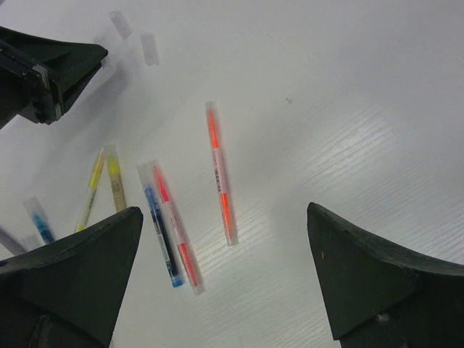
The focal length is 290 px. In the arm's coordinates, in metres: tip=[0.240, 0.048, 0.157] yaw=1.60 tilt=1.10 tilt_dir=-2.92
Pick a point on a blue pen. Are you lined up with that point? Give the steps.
Blue pen: pixel (161, 232)
Where the gripper would land if lowered straight down: (280, 220)
Error right in the picture ≈ -0.127 m
Error up in the picture ≈ -0.009 m
Picture right, in the arm's axes = (cos(yaw), sin(yaw)) = (cos(1.60), sin(1.60)) = (-0.029, 1.000)
Picture up, in the arm's axes = (-sin(yaw), cos(yaw)) = (-1.000, -0.029)
Move = error right × picture right + error up × picture up = -0.127 × (-0.029, 1.000) + (-0.009) × (-1.000, -0.029) = (0.013, -0.127) m
New position = tip + move = (0.240, 0.048) + (0.013, -0.127) = (0.253, -0.079) m
Length of the move = √(0.013² + (-0.127)²) = 0.128 m
Lined up (within 0.02 m)? 0.128 ≥ 0.02, so no
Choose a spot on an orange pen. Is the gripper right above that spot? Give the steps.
Orange pen: pixel (219, 175)
Where the gripper would land if lowered straight down: (280, 220)
Error right in the picture ≈ -0.061 m
Error up in the picture ≈ 0.049 m
Picture right, in the arm's axes = (cos(yaw), sin(yaw)) = (cos(1.60), sin(1.60)) = (-0.029, 1.000)
Picture up, in the arm's axes = (-sin(yaw), cos(yaw)) = (-1.000, -0.029)
Move = error right × picture right + error up × picture up = -0.061 × (-0.029, 1.000) + 0.049 × (-1.000, -0.029) = (-0.047, -0.062) m
New position = tip + move = (0.240, 0.048) + (-0.047, -0.062) = (0.193, -0.014) m
Length of the move = √((-0.047)² + (-0.062)²) = 0.078 m
Lined up (within 0.02 m)? 0.078 ≥ 0.02, so no
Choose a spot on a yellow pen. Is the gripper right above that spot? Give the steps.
Yellow pen: pixel (113, 177)
Where the gripper would land if lowered straight down: (280, 220)
Error right in the picture ≈ -0.195 m
Error up in the picture ≈ 0.055 m
Picture right, in the arm's axes = (cos(yaw), sin(yaw)) = (cos(1.60), sin(1.60)) = (-0.029, 1.000)
Picture up, in the arm's axes = (-sin(yaw), cos(yaw)) = (-1.000, -0.029)
Move = error right × picture right + error up × picture up = -0.195 × (-0.029, 1.000) + 0.055 × (-1.000, -0.029) = (-0.049, -0.197) m
New position = tip + move = (0.240, 0.048) + (-0.049, -0.197) = (0.191, -0.149) m
Length of the move = √((-0.049)² + (-0.197)²) = 0.203 m
Lined up (within 0.02 m)? 0.203 ≥ 0.02, so no
